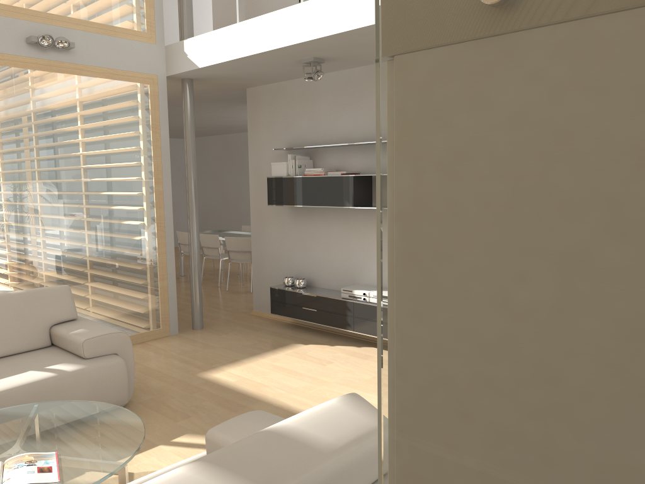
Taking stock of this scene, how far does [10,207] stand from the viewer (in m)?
4.72

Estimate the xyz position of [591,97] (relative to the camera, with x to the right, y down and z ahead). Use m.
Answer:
(0.14, -0.08, 0.29)

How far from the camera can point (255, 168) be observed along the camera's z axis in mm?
6587

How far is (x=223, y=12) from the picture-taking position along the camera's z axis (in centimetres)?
671

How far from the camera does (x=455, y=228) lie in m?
0.35

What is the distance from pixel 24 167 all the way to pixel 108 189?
0.77 m

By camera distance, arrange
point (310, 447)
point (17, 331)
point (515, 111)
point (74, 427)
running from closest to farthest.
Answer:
point (515, 111) → point (310, 447) → point (74, 427) → point (17, 331)

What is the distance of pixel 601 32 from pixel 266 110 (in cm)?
628

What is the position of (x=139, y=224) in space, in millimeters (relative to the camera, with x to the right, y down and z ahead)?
(-1837, -174, 5606)

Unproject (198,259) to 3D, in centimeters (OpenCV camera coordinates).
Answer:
(-135, 20, 608)

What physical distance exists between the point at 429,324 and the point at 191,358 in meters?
5.05

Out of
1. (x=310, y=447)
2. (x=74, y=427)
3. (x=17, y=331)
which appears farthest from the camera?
(x=17, y=331)

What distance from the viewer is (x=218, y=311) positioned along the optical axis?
7.04 metres

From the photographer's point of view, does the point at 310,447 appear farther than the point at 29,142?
No

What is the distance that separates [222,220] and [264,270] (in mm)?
6939

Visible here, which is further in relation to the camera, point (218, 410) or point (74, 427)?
point (218, 410)

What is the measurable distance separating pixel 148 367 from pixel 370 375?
6.45ft

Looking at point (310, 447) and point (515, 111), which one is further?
point (310, 447)

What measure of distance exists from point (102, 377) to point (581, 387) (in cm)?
391

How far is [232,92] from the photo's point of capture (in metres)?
6.87

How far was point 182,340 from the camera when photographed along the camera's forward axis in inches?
226

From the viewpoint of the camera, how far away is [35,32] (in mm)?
4779

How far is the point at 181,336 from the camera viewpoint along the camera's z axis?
5.92 metres
